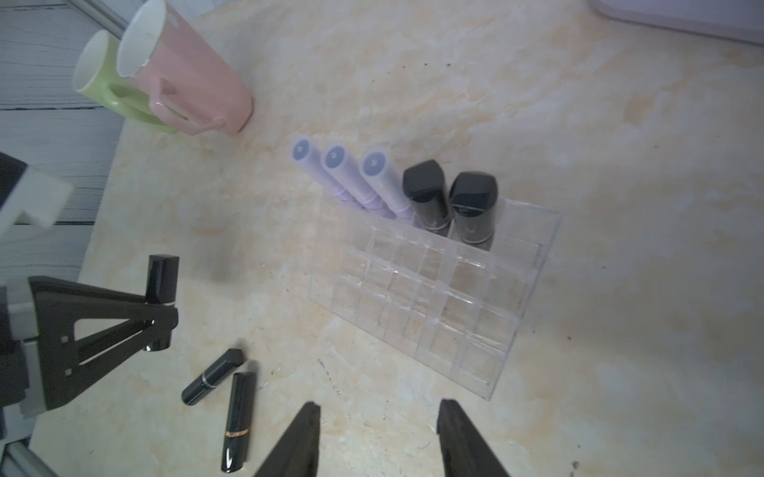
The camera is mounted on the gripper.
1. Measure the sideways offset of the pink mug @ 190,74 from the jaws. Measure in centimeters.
left by 19.1 cm
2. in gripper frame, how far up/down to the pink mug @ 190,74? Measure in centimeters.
up by 11.9 cm
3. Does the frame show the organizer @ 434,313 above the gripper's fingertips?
yep
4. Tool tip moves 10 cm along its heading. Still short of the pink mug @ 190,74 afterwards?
yep
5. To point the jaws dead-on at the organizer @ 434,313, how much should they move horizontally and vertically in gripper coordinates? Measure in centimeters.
right by 4.2 cm / down by 4.2 cm
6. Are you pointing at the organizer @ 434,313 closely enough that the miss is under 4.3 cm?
nope
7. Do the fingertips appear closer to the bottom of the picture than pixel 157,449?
nope
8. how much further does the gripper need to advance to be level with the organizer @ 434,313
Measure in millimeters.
~103 mm
